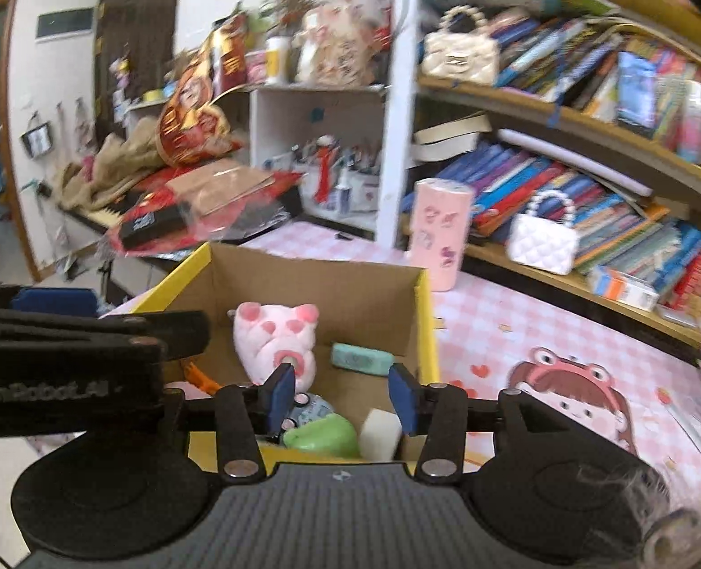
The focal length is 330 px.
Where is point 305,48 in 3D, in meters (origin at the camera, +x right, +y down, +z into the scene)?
(-0.079, -0.439, 0.510)

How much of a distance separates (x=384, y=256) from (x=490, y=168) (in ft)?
0.887

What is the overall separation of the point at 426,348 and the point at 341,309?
139 mm

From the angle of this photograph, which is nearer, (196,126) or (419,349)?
(419,349)

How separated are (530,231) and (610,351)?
0.248 metres

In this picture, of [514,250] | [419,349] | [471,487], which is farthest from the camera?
[514,250]

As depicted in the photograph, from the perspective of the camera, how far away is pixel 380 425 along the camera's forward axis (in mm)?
257

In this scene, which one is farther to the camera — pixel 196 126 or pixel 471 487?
pixel 196 126

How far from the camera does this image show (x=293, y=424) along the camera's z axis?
245mm

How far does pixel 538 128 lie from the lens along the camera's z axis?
513mm

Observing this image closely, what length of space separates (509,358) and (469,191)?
0.241m

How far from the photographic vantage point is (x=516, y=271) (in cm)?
55.7

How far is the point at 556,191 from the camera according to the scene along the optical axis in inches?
19.77

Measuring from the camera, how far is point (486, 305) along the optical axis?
19.75 inches

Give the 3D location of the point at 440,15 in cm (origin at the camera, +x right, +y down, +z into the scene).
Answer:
(17.0, -49.3, 45.3)

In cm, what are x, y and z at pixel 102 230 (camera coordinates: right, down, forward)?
(-62.8, -14.1, 68.1)

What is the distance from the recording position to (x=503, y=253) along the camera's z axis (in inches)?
22.82

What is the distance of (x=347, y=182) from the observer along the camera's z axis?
0.749 meters

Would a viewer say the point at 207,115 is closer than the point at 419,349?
No

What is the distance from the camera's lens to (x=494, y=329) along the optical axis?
450mm

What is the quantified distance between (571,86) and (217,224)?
691mm

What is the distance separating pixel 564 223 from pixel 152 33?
6.302ft

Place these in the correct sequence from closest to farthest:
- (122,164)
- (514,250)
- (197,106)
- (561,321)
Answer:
(561,321)
(514,250)
(197,106)
(122,164)
